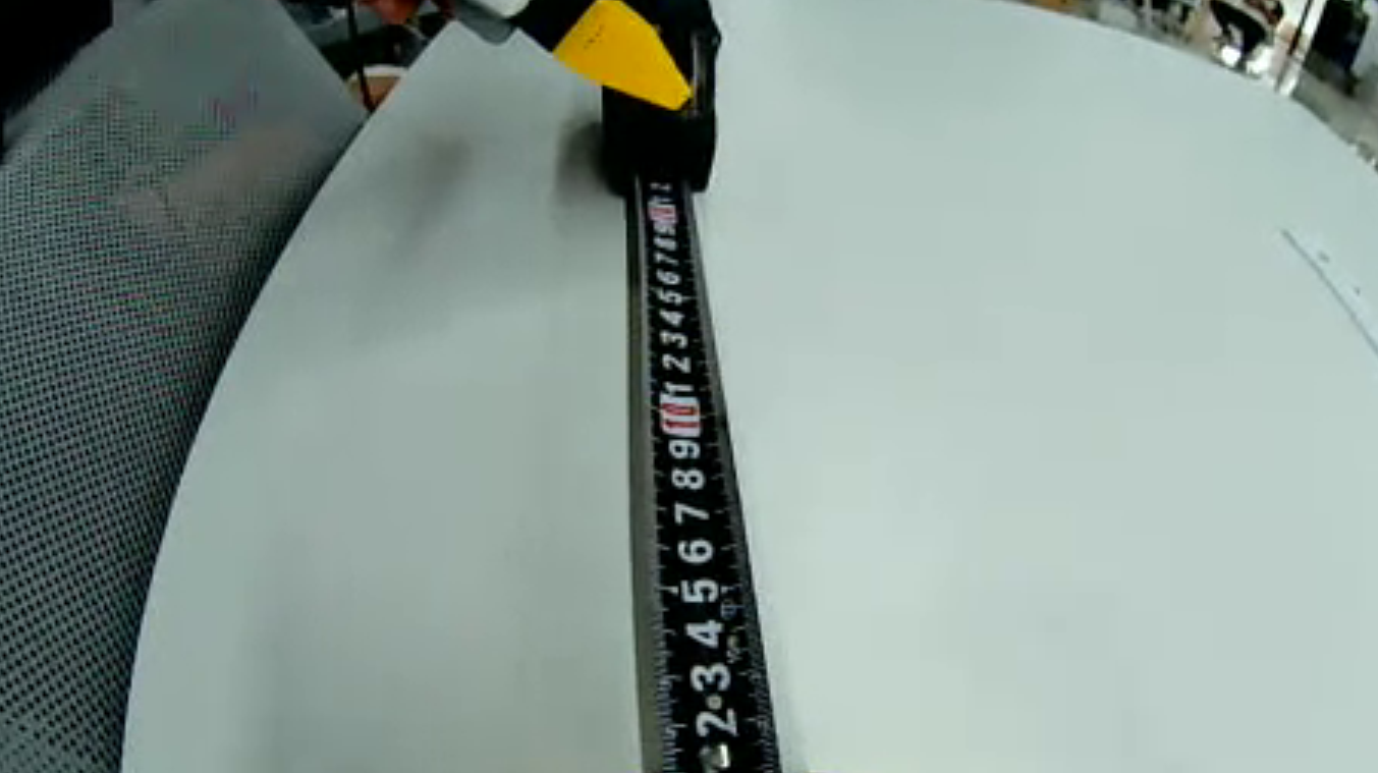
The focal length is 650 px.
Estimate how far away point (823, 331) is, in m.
0.20
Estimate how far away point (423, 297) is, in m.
0.21
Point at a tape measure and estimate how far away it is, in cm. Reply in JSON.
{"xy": [701, 606], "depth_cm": 13.6}
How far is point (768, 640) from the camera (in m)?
0.15
